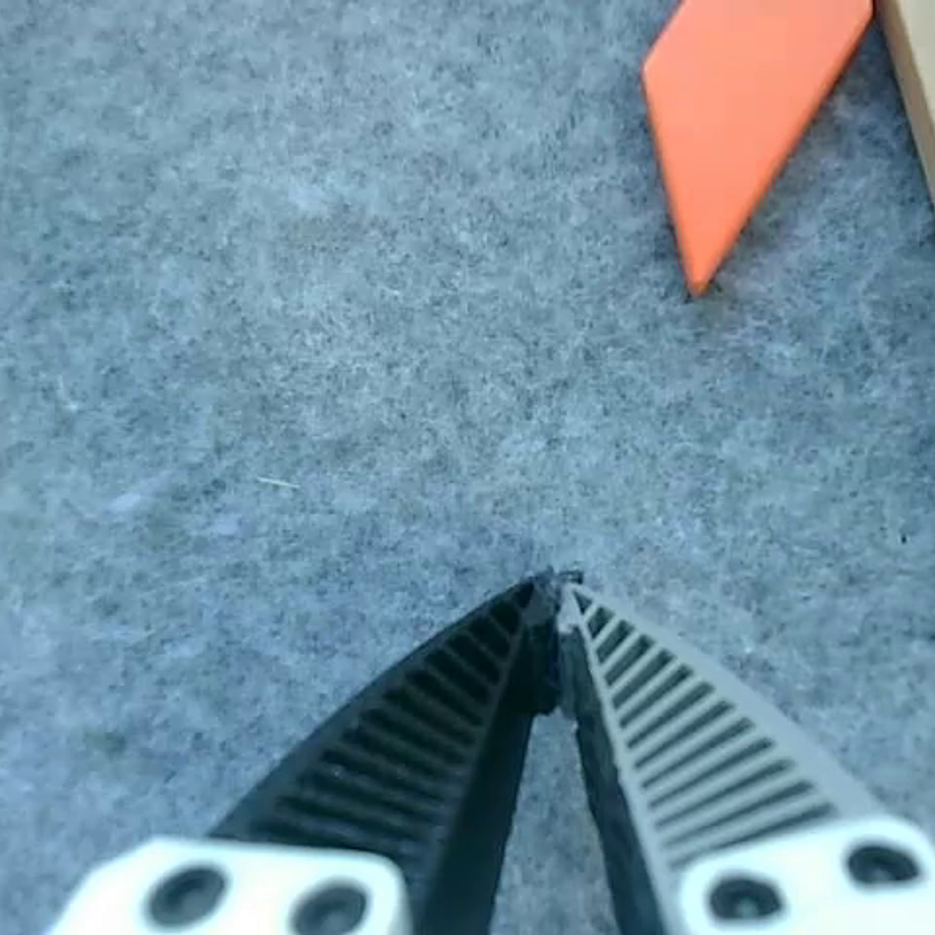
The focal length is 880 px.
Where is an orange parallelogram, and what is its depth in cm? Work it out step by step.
Pixel: (741, 73)
Endpoints: (646, 61), (789, 151)
Size in the image = sqrt((789 - 646)^2 + (151 - 61)^2) = 169 px
Real size: about 2.5 cm
Depth = focal length * real size / size in the image = 880 * 2.5 / 169 = 13.0 cm
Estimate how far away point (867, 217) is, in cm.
13.3
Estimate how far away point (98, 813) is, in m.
0.14
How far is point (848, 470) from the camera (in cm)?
12.9
